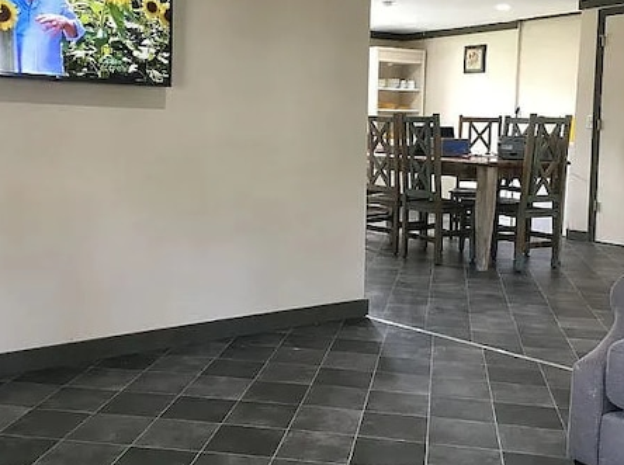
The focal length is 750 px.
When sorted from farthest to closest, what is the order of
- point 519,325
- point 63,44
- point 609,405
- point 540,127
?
point 540,127 > point 519,325 > point 63,44 > point 609,405

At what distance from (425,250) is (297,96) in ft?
9.06

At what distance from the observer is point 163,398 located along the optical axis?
2720 mm

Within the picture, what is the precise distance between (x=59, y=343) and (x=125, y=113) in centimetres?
97

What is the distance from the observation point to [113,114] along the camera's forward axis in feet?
9.92

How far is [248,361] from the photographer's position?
3.17 m

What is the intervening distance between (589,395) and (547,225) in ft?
18.7

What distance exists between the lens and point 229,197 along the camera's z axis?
3.42 metres

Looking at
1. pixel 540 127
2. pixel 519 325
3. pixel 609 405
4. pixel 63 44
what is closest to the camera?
pixel 609 405

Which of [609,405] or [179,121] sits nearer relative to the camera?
[609,405]

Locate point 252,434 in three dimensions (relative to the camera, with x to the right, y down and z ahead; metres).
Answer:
(-0.19, 0.65, 2.42)

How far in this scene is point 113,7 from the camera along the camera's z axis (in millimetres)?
2785

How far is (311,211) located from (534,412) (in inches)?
58.5

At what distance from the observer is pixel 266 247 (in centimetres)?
357

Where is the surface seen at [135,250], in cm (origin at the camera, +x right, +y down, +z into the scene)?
(-75, 8, 317)

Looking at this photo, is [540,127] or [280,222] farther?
[540,127]

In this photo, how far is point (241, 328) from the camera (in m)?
3.53

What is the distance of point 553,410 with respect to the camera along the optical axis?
8.86 ft

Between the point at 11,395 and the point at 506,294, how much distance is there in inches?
116

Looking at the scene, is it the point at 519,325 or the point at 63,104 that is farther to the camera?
the point at 519,325

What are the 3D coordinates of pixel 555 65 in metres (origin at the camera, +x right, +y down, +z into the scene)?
(2.50, -1.72, 7.64)

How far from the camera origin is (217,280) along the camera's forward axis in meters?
3.44

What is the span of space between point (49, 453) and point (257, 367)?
103 centimetres
